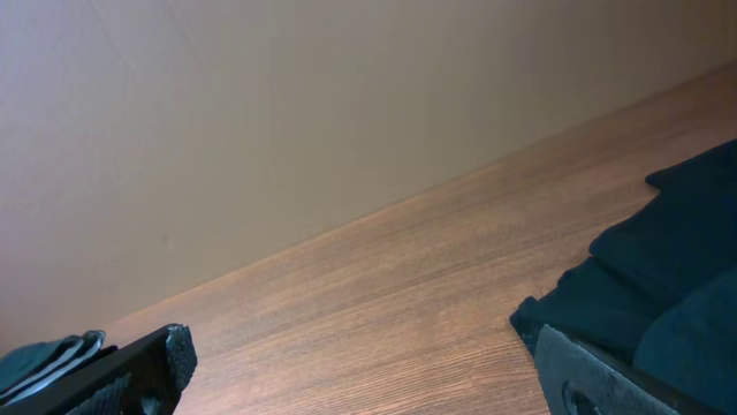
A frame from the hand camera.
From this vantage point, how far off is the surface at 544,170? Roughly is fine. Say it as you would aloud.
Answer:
fifty-one centimetres
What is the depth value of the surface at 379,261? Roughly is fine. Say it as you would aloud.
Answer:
fifty centimetres
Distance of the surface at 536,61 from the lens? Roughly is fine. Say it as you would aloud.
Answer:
fifty-three centimetres
